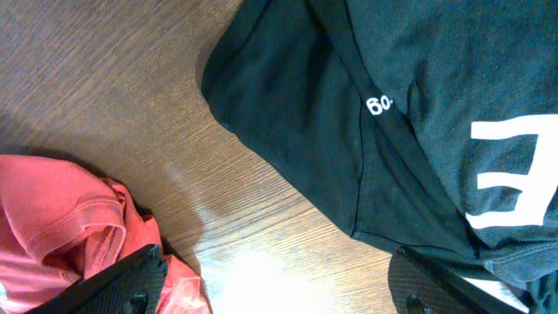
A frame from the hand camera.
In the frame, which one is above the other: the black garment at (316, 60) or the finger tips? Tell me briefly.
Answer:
In the frame, the black garment at (316, 60) is above the finger tips.
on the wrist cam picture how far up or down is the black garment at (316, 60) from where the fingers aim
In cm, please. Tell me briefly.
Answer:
About 5.3 cm up.
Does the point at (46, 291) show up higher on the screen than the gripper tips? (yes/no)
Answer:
No.
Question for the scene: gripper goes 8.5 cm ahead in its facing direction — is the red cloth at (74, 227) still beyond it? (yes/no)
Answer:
yes
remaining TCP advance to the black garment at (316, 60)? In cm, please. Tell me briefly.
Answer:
10.6 cm.
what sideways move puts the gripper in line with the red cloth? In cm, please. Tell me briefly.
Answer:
Maybe 17.0 cm left.
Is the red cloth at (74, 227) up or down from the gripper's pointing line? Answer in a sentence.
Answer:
The gripper should go down.
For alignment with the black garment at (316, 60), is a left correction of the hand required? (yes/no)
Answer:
no
